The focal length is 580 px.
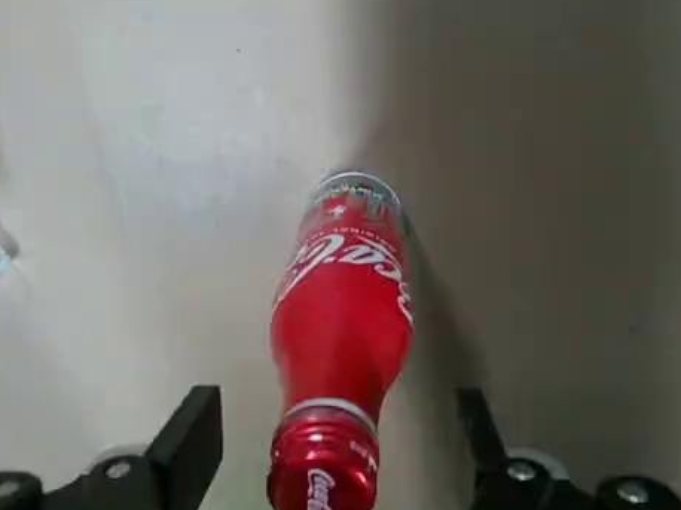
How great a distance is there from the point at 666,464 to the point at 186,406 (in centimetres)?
35.0

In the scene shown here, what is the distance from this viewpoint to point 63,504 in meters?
0.108

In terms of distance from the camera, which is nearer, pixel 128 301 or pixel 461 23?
pixel 461 23

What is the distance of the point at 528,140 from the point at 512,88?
0.028m

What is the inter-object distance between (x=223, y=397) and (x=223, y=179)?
143 mm

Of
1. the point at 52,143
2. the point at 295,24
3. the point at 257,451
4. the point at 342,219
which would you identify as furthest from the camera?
the point at 257,451

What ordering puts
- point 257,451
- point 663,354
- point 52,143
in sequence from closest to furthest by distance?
point 52,143
point 663,354
point 257,451

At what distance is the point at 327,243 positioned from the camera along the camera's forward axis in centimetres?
22.3

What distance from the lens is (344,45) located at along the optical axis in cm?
27.3

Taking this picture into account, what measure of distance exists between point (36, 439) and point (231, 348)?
15.5 centimetres

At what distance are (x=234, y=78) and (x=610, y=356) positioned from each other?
263 mm

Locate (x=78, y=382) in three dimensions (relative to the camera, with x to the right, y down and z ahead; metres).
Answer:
(-0.163, 0.079, 0.372)

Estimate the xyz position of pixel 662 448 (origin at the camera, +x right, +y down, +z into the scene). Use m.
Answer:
(0.204, 0.123, 0.360)

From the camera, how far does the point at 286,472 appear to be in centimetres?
14.8

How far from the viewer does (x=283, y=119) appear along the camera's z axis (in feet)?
0.955

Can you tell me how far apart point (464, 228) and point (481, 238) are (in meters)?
0.011

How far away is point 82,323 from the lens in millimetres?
353

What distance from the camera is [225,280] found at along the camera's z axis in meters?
0.333

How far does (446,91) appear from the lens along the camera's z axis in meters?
0.279

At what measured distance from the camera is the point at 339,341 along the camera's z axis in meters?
0.184

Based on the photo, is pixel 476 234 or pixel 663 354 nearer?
pixel 476 234

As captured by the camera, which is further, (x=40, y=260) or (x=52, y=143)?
(x=40, y=260)

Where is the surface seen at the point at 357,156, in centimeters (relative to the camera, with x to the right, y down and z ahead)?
(0.9, -5.1, 29.6)
